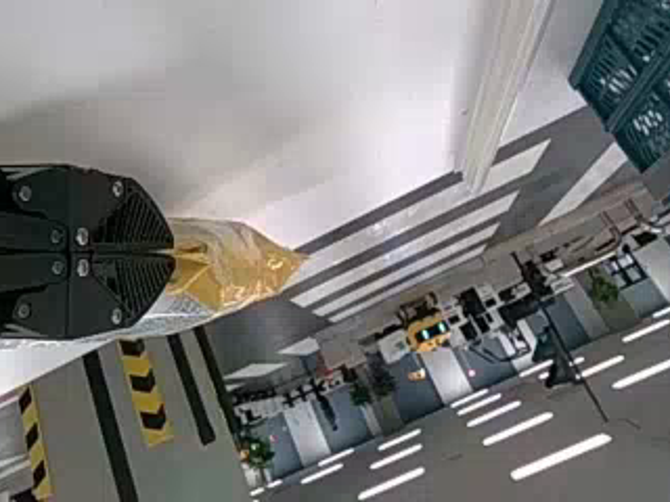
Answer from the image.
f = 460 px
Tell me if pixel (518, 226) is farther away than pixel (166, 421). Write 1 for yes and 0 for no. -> 1
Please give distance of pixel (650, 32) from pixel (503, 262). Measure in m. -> 6.47 m.
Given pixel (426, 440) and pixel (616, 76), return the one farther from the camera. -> Pixel (426, 440).
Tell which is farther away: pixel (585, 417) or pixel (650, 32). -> Pixel (585, 417).
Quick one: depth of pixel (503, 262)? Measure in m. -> 6.46 m.
